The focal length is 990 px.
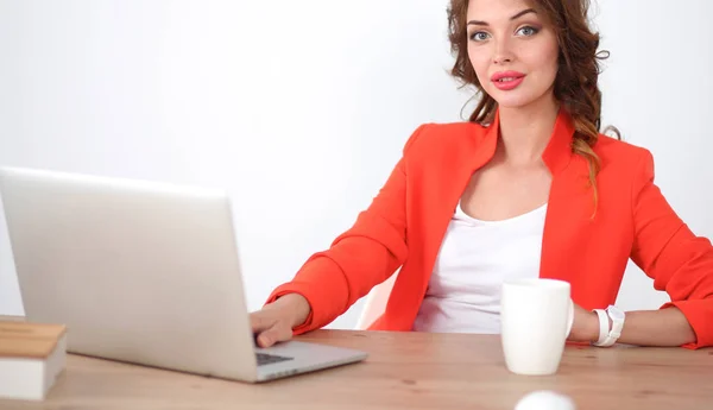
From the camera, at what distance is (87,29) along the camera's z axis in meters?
2.84

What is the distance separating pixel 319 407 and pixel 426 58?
5.70 feet

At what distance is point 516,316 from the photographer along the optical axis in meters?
1.25

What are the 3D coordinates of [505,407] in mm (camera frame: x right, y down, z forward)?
(165, 224, 1096)

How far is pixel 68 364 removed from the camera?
1258 millimetres

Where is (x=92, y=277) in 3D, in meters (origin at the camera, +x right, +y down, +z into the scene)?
(-0.33, 0.09, 1.23)

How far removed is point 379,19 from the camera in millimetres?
2695

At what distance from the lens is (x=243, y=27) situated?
9.18 feet

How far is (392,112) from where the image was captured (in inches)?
108

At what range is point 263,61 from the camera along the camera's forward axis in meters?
2.79

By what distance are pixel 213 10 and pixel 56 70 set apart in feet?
1.61

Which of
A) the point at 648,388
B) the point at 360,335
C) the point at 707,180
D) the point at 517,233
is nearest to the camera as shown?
the point at 648,388

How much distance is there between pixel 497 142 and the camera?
213cm

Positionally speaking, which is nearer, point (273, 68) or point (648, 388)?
point (648, 388)

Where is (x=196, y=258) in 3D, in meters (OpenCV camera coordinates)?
(-0.18, 0.06, 1.12)

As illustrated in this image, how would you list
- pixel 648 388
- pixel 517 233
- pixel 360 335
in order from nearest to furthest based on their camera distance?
pixel 648 388, pixel 360 335, pixel 517 233

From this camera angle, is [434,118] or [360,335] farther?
[434,118]

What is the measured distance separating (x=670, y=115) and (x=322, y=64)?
37.3 inches

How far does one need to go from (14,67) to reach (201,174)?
626 millimetres

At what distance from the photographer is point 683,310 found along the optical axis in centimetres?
159

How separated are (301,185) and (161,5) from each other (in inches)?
25.8

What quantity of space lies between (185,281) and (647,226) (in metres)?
1.07

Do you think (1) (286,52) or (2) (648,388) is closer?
(2) (648,388)
